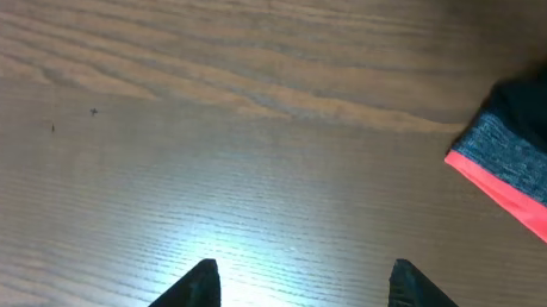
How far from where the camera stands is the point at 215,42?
31.1 cm

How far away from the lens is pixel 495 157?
0.888 ft

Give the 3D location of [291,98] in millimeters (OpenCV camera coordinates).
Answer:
(15, -44, 303)

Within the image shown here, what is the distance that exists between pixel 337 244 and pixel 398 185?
67mm

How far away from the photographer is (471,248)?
0.940ft

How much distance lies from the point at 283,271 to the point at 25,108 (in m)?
0.252

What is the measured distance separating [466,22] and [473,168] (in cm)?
11.2

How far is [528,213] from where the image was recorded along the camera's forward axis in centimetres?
27.2

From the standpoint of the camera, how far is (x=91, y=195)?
13.04 inches

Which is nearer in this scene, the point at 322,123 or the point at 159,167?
the point at 322,123

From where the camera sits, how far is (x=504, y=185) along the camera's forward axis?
0.273 metres

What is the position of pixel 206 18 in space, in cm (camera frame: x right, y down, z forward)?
(-5.2, -10.8, 31.1)

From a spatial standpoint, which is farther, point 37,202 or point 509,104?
point 37,202

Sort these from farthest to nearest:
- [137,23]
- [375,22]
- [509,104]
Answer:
[137,23] > [375,22] > [509,104]

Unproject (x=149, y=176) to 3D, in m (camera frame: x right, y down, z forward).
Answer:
(-0.099, 0.019, 0.323)

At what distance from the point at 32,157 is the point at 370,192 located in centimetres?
27.9

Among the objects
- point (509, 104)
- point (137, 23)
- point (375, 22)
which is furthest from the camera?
point (137, 23)

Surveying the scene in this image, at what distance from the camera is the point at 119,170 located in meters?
0.327

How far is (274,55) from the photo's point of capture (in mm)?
304

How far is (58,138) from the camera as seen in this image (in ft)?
1.094

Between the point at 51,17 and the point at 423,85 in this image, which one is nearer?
the point at 423,85

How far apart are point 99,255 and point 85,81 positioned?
0.144 meters

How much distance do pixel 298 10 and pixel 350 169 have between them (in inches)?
5.17
